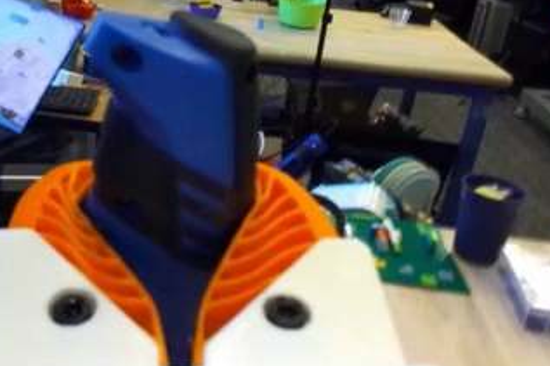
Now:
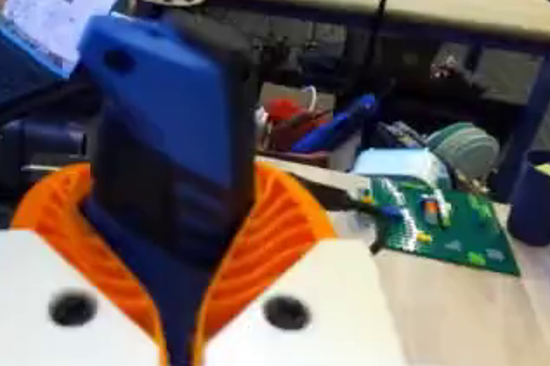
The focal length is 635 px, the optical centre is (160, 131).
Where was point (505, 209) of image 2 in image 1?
[450, 232]
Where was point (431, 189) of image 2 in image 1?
[380, 219]
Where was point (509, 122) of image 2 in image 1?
[445, 160]
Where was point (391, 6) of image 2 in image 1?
[327, 55]
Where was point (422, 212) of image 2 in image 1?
[374, 241]
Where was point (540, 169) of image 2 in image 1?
[478, 191]
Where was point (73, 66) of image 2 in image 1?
[25, 121]
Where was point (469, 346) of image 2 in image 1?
[430, 363]
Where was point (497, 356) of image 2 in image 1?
out of view
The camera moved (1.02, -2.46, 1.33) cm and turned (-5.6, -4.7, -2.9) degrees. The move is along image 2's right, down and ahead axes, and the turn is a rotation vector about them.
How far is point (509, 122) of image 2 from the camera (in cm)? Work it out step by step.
Match in image 1: (445, 160)
Lens distortion: small
Without the rotation = (445, 160) rotated by (5.6, 4.7, 2.9) degrees = (510, 114)
Shift in y = 114 - 122 = -8 px, too small to triangulate
Depth ≈ 211.5 cm
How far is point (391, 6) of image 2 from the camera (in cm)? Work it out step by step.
Match in image 1: (327, 55)
Lens distortion: small
Without the rotation = (327, 55) rotated by (5.6, 4.7, 2.9) degrees = (393, -1)
Shift in y = -1 - 6 = -7 px, too small to triangulate
Depth ≈ 212.7 cm
